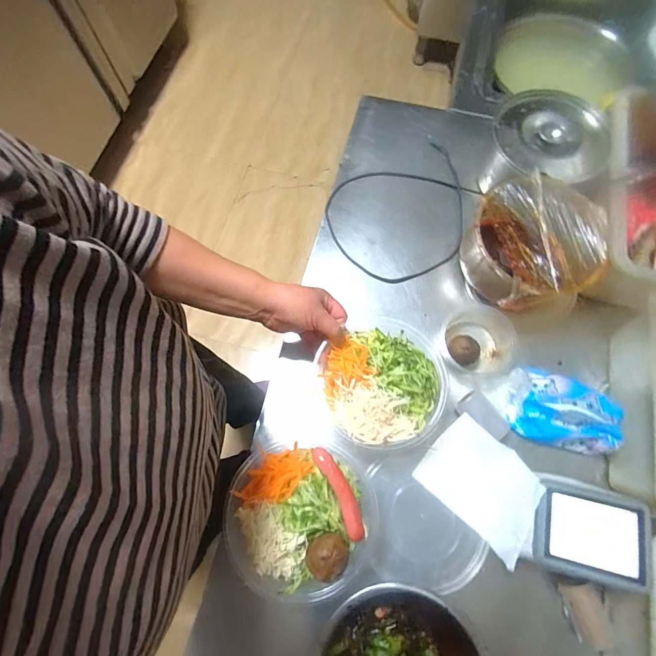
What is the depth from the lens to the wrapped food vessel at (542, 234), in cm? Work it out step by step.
Edges: (460, 247), (608, 246)
Real size across the view ≈ 21.3 cm
Apparent size = √((608 − 460)² + (247 − 246)²) = 148 px
Focal length ≈ 360 px
Depth = focal length × real size / apparent size = 360 × 21.3 / 148 = 51.8 cm
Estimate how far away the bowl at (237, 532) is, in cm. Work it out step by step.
Edges: (319, 443), (319, 602)
Real size across the view ≈ 18.4 cm
Apparent size = 602 − 443 = 159 px
Depth = focal length × real size / apparent size = 360 × 18.4 / 159 = 41.7 cm
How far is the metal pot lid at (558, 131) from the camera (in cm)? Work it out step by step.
Edges: (493, 137), (610, 137)
Real size across the view ≈ 17.2 cm
Apparent size = 610 − 493 = 117 px
Depth = focal length × real size / apparent size = 360 × 17.2 / 117 = 52.9 cm
